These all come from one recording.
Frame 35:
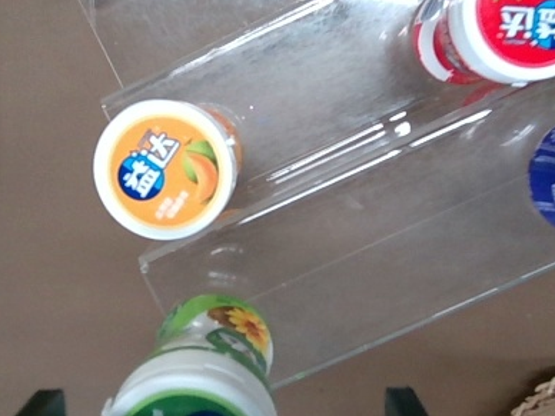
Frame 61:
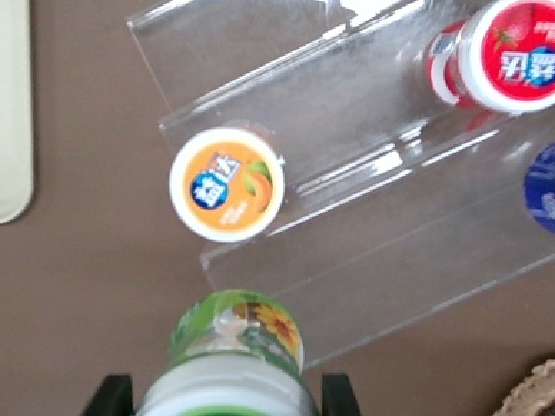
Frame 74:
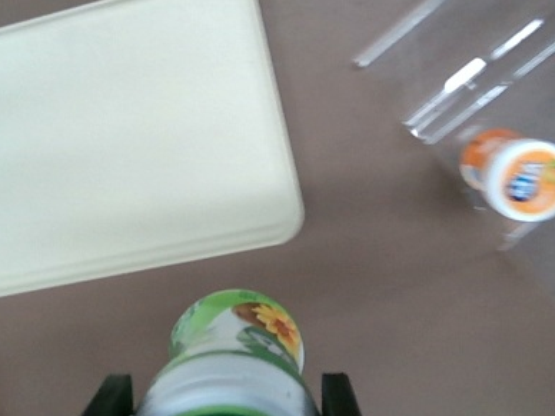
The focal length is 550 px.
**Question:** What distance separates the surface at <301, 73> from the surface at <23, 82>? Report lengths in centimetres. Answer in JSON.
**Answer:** {"result_cm": 27.9}

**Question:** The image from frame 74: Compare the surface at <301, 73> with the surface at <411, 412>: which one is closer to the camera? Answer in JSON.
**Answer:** {"result": "surface at <301, 73>"}

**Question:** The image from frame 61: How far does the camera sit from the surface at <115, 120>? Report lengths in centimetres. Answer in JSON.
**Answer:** {"result_cm": 42.6}

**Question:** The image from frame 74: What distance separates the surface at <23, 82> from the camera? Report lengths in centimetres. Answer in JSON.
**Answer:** {"result_cm": 54.6}

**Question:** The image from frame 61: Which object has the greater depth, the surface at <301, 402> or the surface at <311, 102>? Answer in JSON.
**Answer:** {"result": "surface at <311, 102>"}

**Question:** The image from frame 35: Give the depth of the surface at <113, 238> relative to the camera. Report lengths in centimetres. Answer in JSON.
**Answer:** {"result_cm": 39.0}

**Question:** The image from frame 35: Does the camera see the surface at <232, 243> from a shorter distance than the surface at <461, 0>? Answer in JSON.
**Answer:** {"result": false}

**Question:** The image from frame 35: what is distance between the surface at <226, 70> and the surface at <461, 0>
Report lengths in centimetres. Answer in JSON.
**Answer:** {"result_cm": 19.1}

